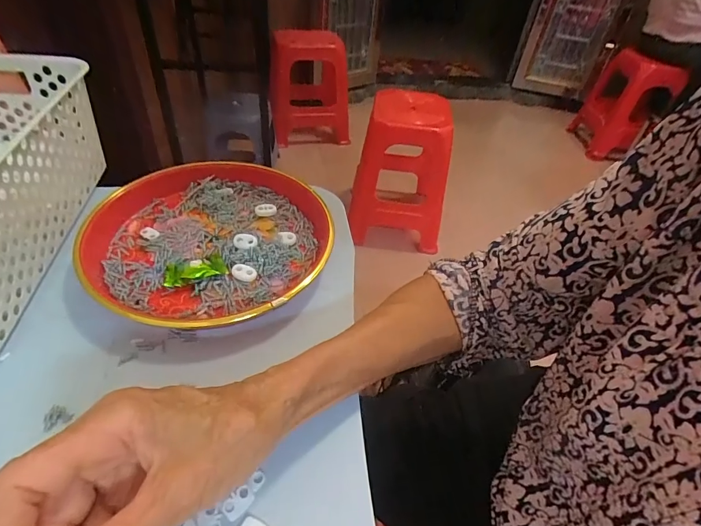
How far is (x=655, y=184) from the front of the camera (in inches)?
8.98

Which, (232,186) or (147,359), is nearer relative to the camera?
(147,359)

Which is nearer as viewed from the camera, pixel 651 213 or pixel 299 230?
pixel 651 213

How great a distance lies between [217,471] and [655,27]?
241.6cm

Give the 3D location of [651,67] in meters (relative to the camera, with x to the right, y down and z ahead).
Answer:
(1.478, -0.958, 1.925)

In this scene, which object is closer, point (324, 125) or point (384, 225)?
point (384, 225)

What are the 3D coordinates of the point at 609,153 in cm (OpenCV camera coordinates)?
(142.2, -60.1, 215.0)

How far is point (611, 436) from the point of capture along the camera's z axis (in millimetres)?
250

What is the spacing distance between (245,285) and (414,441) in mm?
298

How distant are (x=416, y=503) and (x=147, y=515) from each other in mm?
375

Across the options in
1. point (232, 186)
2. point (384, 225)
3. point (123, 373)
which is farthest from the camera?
point (384, 225)

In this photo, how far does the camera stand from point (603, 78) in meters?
1.964

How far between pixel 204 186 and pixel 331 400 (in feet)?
0.963

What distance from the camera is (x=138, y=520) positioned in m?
0.165

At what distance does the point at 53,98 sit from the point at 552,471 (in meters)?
0.601

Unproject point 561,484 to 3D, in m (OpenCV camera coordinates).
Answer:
(0.164, 0.172, 0.305)

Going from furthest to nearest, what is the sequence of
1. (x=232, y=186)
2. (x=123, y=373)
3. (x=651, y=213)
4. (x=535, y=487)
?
(x=232, y=186)
(x=535, y=487)
(x=123, y=373)
(x=651, y=213)

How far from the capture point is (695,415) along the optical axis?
19.6 centimetres

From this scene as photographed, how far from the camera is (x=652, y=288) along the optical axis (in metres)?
0.242

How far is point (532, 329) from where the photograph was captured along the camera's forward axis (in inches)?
13.24

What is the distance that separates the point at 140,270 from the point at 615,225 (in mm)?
372

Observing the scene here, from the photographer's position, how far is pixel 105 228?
37.8cm

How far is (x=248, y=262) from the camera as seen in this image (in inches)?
14.21
